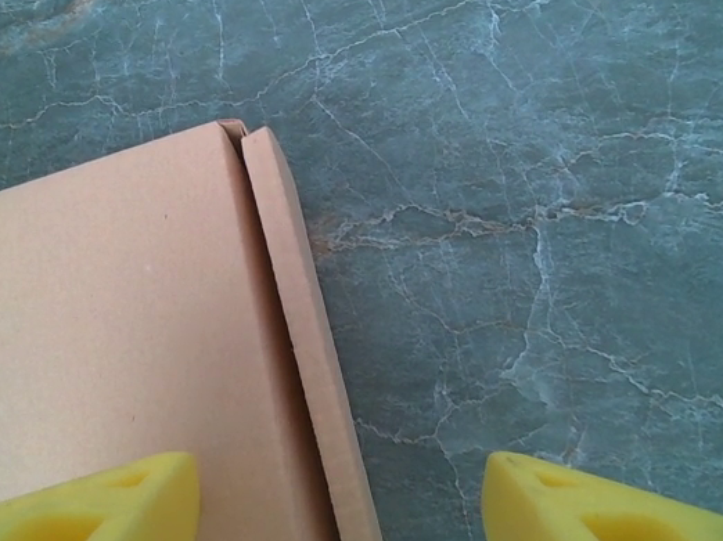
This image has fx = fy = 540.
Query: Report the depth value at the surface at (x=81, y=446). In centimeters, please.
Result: It's 10.4 cm away.
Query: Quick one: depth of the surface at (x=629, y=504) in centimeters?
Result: That's 7.3 cm.
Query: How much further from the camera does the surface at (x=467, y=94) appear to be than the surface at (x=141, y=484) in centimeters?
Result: That's about 7.4 cm.
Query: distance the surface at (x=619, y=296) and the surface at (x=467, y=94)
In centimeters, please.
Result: About 6.6 cm.
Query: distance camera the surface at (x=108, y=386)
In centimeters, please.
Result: Close to 10.4 cm.
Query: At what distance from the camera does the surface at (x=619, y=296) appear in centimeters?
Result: Depth: 13.7 cm.
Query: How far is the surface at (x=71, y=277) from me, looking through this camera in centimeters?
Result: Its depth is about 10.8 cm.
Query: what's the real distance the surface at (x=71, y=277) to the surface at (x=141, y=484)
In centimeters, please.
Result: About 5.2 cm, straight-line.
